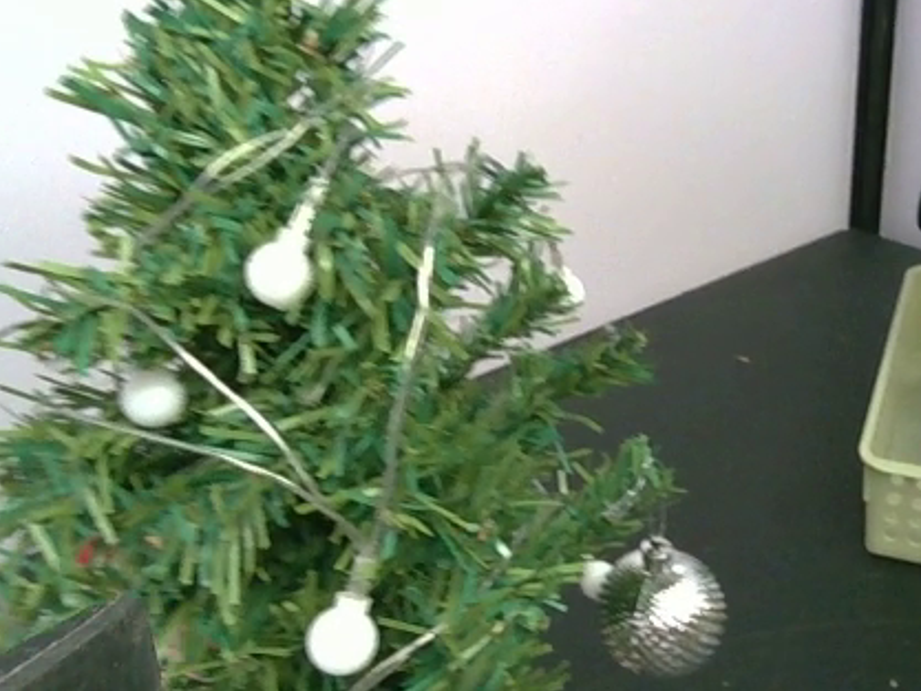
For a person standing opposite the camera and facing it, which side of the silver glitter ball is the white bead located at column 343, row 636 on from their point of view, left or right?
Answer: right
If you flipped this picture across its horizontal axis, on which side of the silver glitter ball would the white bead located at column 343, row 636 be: left or right?
Answer: left
Would someone be mistaken to describe the silver glitter ball as bigger than the white bead located at column 343, row 636?
Answer: no
Which would you need a smaller bag to carry, the silver glitter ball or the white bead located at column 343, row 636?
Answer: the white bead
Which statement about distance from the camera is false: the white bead located at column 343, row 636 is nearer or the silver glitter ball is nearer?
Answer: the silver glitter ball is nearer
Raising the minimum range of a depth filter until one of the silver glitter ball or the white bead located at column 343, row 636 is dropped, which goes first?
Answer: the white bead
